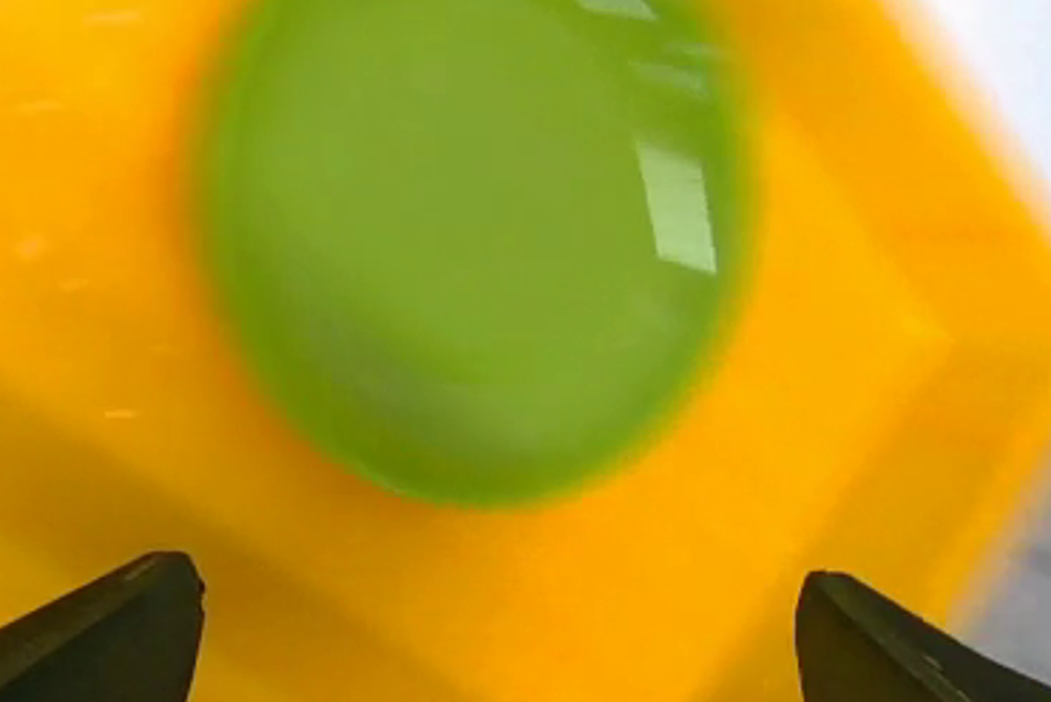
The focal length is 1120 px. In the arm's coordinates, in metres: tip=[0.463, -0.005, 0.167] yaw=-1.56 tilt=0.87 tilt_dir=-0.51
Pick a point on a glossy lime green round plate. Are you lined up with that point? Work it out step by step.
Glossy lime green round plate: pixel (475, 245)
Where the gripper would land if it went straight down: (205, 444)
Gap right in the image ≈ 0.069 m
Gap up in the image ≈ 0.049 m
Image right, in the arm's axes = (cos(yaw), sin(yaw)) = (cos(-1.56), sin(-1.56)) = (0.011, -1.000)
Image up, in the arm's axes = (-sin(yaw), cos(yaw)) = (1.000, 0.011)
Move = gap right × image right + gap up × image up = 0.069 × (0.011, -1.000) + 0.049 × (1.000, 0.011) = (0.050, -0.068) m
Target = tip + move = (0.463, -0.005) + (0.050, -0.068) = (0.513, -0.073) m
Length of the move = √(0.050² + (-0.068)²) = 0.084 m
Lined up (within 0.02 m)? 0.084 ≥ 0.02, so no
